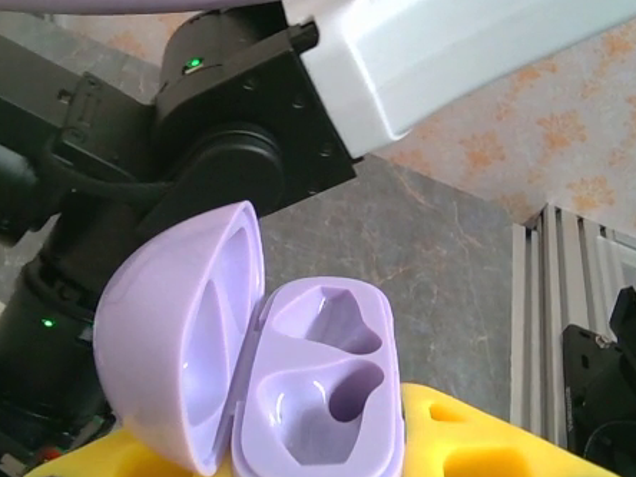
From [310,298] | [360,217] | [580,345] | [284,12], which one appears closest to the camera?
[310,298]

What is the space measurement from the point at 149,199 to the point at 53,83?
0.059 meters

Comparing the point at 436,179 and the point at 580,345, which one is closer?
the point at 580,345

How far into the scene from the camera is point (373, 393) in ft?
0.238

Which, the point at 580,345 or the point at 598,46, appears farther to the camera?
the point at 598,46

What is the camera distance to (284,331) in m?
0.086

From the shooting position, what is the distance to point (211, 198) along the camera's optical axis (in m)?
0.187

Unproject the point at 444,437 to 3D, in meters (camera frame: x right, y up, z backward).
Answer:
(0.016, -0.025, -0.072)

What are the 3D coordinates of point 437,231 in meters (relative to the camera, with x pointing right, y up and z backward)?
(0.129, 0.008, -0.611)

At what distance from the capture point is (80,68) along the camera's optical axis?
0.651m

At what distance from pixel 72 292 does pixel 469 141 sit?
0.572 metres

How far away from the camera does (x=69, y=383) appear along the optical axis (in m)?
0.231

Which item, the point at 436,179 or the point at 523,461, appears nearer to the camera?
the point at 523,461

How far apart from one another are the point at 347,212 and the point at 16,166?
418mm

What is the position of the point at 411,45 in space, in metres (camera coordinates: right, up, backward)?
(0.031, 0.063, -0.180)

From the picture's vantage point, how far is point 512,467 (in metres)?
0.069

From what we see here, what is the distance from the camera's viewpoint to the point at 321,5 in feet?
0.596

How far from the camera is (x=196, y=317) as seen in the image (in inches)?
2.62

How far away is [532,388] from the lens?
48.6 cm

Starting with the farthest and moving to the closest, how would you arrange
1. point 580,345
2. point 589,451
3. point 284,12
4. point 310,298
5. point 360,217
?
point 360,217 > point 580,345 > point 589,451 > point 284,12 > point 310,298

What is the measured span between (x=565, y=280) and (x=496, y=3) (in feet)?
1.631

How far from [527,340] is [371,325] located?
0.491 metres
